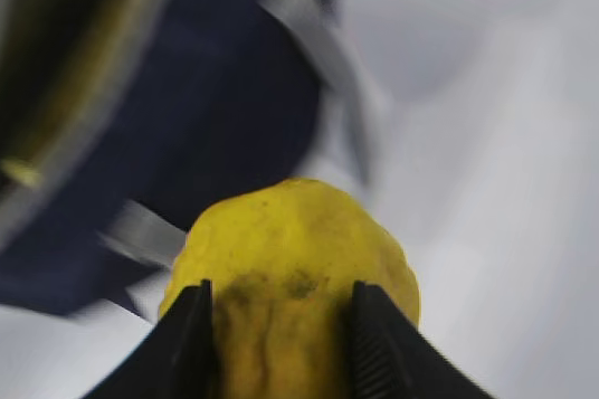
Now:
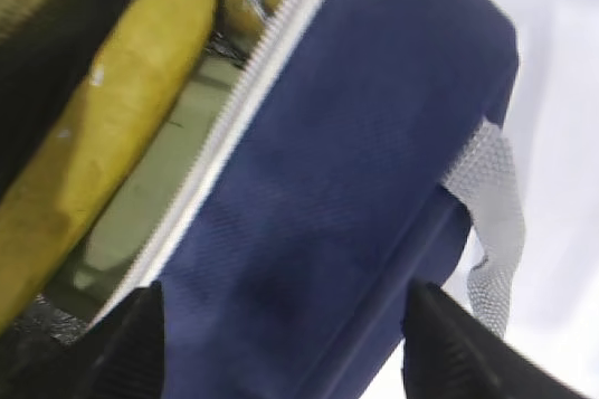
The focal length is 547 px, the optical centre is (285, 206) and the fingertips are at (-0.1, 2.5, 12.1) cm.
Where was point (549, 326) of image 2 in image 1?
[464, 244]
